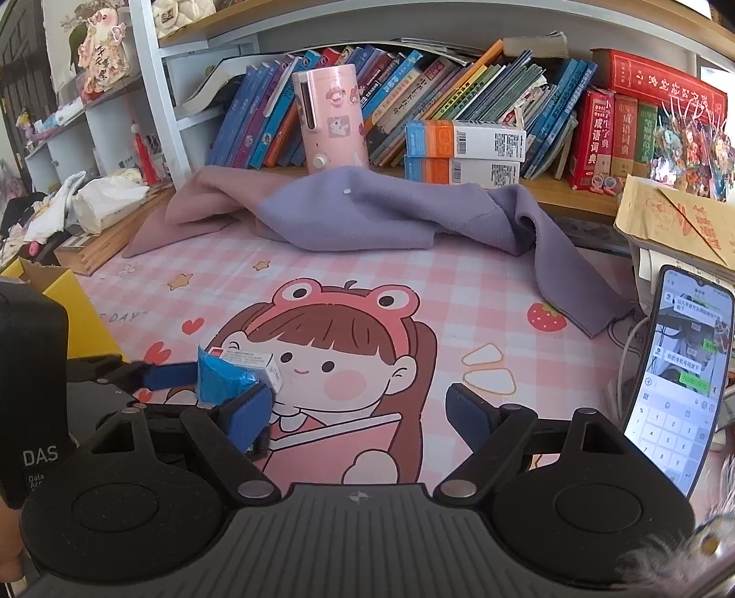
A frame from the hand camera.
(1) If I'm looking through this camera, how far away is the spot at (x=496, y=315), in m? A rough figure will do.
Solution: ~0.28 m
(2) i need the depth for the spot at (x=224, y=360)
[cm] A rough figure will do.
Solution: ~23 cm
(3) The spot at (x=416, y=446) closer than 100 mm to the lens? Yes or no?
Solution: No
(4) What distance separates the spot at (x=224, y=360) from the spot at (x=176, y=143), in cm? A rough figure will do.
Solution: ~46 cm
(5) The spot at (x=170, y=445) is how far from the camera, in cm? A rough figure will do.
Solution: ~7 cm
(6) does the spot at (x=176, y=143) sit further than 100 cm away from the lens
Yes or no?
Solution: No
